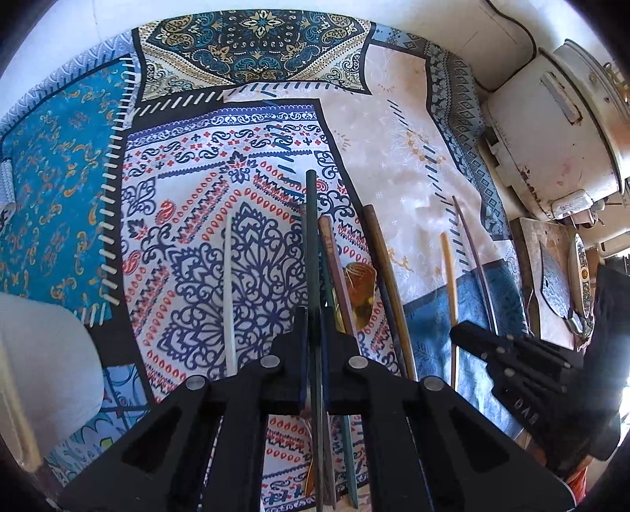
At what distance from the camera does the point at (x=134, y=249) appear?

122 mm.

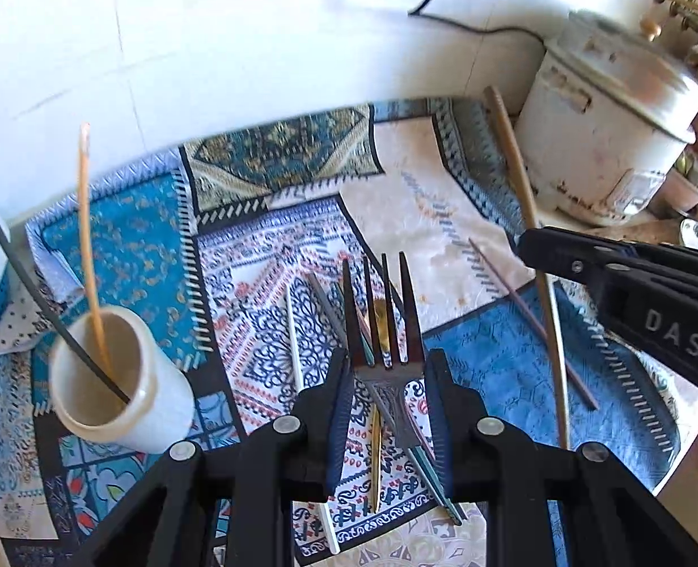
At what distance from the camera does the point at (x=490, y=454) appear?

68 mm.

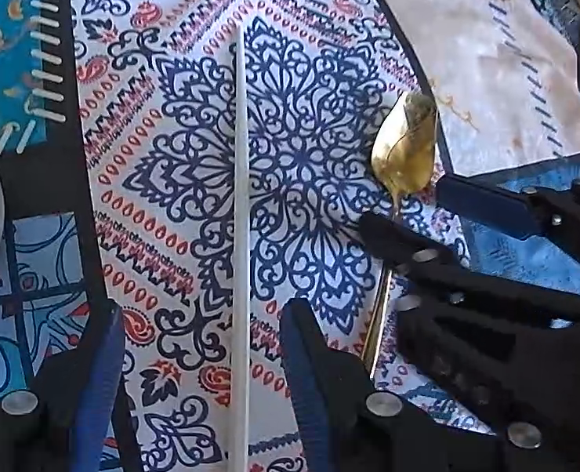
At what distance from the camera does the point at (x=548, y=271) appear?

242 mm.

